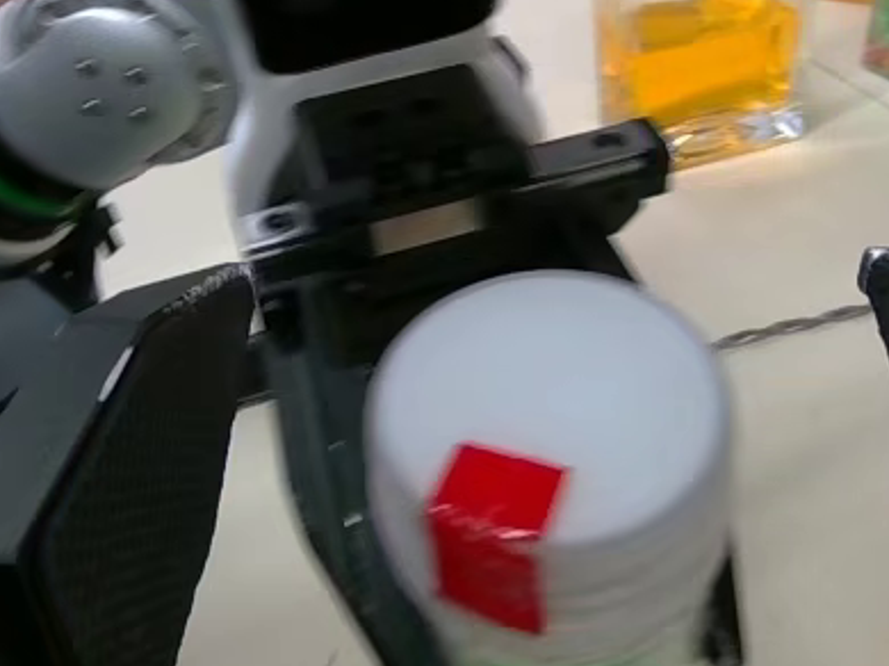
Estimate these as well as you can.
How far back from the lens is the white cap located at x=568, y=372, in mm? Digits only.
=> 91
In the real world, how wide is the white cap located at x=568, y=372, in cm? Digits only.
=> 3.5
